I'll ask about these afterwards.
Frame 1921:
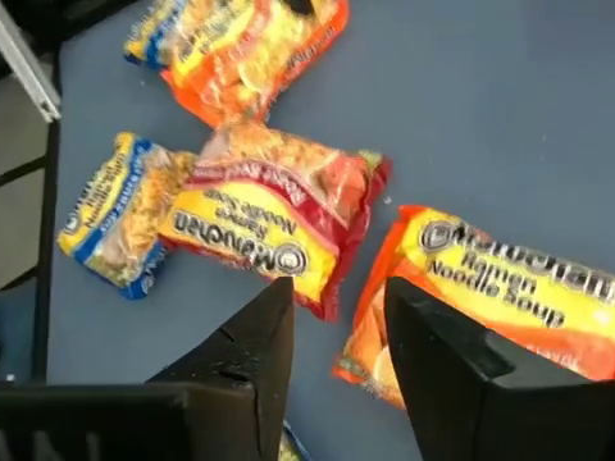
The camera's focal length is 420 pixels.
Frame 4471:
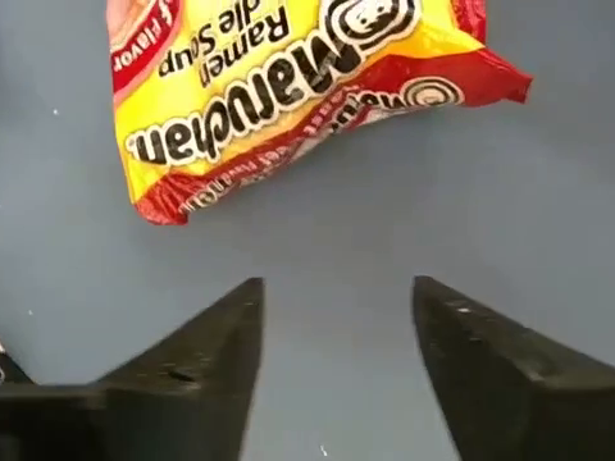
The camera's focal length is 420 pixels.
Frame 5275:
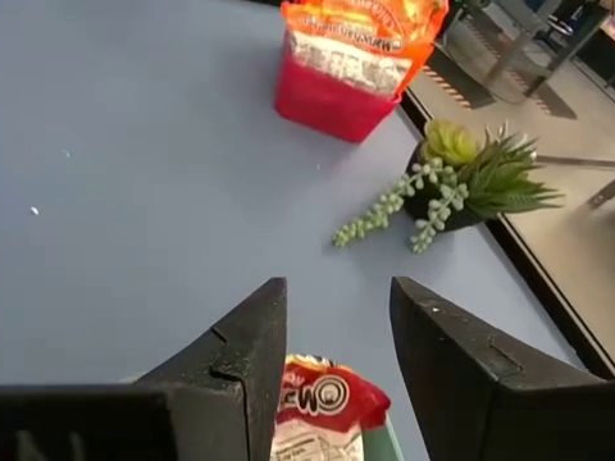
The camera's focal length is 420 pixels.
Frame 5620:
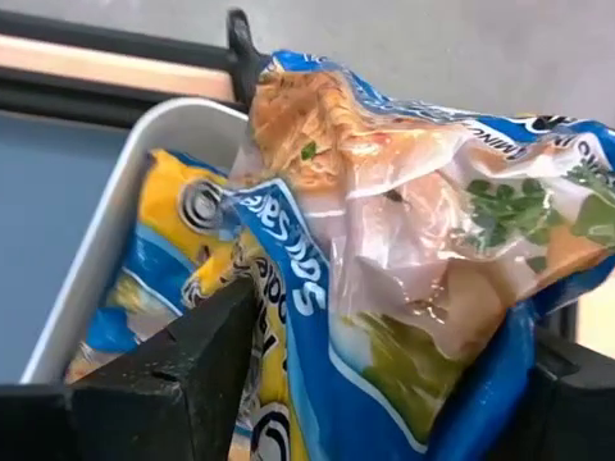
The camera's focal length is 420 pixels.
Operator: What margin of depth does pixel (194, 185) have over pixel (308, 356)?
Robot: approx. 87 mm
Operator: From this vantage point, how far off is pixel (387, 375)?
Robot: approx. 72 mm
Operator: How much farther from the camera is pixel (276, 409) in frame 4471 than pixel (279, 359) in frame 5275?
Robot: 76 mm
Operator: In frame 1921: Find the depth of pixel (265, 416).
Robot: approx. 71 mm
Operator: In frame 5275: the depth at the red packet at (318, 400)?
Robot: approx. 166 mm
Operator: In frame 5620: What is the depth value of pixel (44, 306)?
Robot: approx. 230 mm
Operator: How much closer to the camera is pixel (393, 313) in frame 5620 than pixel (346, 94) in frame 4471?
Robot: 36 mm
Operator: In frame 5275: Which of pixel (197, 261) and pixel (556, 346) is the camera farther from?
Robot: pixel (556, 346)
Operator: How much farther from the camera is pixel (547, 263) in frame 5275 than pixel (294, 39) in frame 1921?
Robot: 1711 mm
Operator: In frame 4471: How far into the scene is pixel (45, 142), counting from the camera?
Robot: approx. 209 mm
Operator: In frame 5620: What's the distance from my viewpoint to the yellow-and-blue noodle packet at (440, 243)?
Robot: approx. 70 mm
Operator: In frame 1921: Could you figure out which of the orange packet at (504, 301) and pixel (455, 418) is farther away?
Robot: the orange packet at (504, 301)
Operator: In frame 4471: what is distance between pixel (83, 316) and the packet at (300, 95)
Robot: approx. 164 mm
